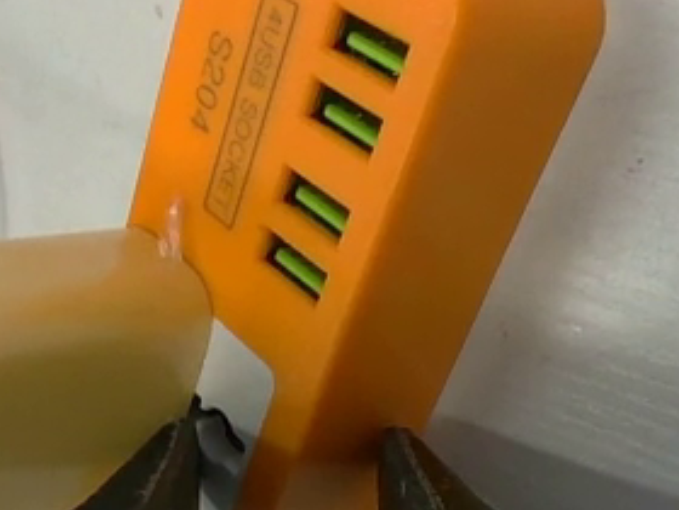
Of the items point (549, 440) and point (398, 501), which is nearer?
point (398, 501)

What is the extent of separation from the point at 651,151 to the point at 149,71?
108mm

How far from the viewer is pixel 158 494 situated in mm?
110

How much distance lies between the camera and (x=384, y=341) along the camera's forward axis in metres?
0.133

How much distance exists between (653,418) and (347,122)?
0.186 ft

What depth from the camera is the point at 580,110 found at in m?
0.133

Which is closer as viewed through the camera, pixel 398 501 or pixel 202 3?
pixel 398 501

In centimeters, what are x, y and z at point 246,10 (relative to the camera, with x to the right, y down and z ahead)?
(-1.3, -3.2, 13.1)

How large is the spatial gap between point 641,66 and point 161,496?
0.266 ft

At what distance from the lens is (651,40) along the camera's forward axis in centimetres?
12.5

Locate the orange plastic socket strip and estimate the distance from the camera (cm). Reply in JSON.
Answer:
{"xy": [403, 176], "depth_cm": 11.7}

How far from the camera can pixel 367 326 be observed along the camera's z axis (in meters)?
0.129

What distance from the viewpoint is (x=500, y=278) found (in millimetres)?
143

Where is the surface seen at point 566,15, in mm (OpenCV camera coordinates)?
(28, -29, 122)

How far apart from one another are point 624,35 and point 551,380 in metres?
0.048

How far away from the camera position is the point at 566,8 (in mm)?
121

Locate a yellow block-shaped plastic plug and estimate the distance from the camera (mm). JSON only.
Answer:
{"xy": [27, 380], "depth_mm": 124}

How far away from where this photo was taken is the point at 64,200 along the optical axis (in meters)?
0.223
